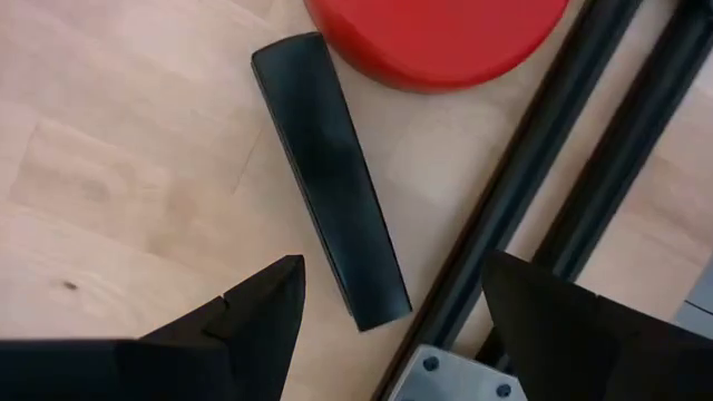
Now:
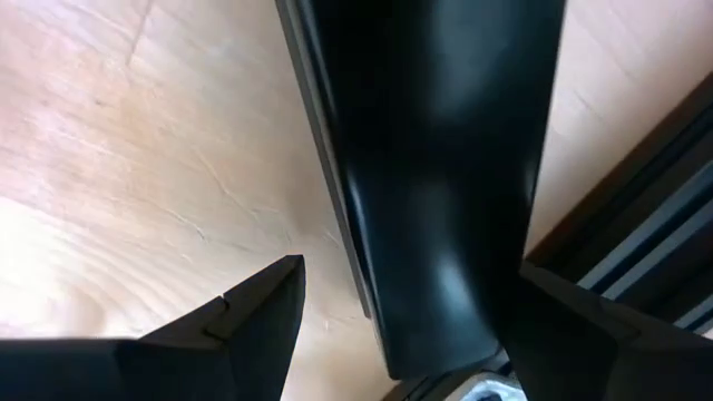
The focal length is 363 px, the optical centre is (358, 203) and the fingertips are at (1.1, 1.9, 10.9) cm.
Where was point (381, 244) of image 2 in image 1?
[337, 240]
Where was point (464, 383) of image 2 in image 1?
[414, 353]
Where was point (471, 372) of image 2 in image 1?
[418, 345]
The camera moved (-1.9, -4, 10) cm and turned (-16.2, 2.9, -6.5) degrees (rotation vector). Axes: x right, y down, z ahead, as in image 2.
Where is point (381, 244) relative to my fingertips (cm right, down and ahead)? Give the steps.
Same point in image 1: (337, 240)
Lens distortion: small
Without the rotation = (337, 240) rotated by (16.2, -2.9, 6.5) degrees = (320, 133)
Disparity in y = 133 − 244 = -111 px
Pixels from centre = 133 − 203 = -70 px
Depth = (focal length × move down − pixels from centre × move ahead) ÷ disparity = (363 × (-4) − (-70) × 10) ÷ (-111) = (-1452 − (-700)) ÷ (-111) = -752 ÷ (-111) = 6.8 cm
Right of the camera = (x − centre x) × depth ÷ focal length = (381 − 358) × 6.8 ÷ 363 = 0.4 cm
Down from the camera = (y − centre y) × depth ÷ focal length = (244 − 203) × 6.8 ÷ 363 = 0.8 cm
From the fingertips = (right, down, depth) − fingertips = (0.4, 0.8, 6.8) − (1.1, 1.9, 10.9) = (-0.7, -1.1, -4.1) cm
Between the fingers? no
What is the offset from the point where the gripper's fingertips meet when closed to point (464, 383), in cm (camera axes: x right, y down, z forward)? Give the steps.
Same point in image 1: (414, 353)
Lens distortion: small
Without the rotation = (414, 353) rotated by (16.2, -2.9, 6.5) degrees = (382, 246)
Disparity in y = 246 − 383 = -137 px
Pixels from centre = 246 − 203 = 43 px
Depth = (focal length × move down − pixels from centre × move ahead) ÷ disparity = (363 × (-4) − 43 × 10) ÷ (-137) = (-1452 − 430) ÷ (-137) = -1882 ÷ (-137) = 13.7 cm
Right of the camera = (x − centre x) × depth ÷ focal length = (464 − 358) × 13.7 ÷ 363 = 4.0 cm
Down from the camera = (y − centre y) × depth ÷ focal length = (383 − 203) × 13.7 ÷ 363 = 6.8 cm
From the fingertips = (right, down, depth) − fingertips = (4.0, 6.8, 13.7) − (1.1, 1.9, 10.9) = (2.9, 4.9, 2.8) cm
Between the fingers? no
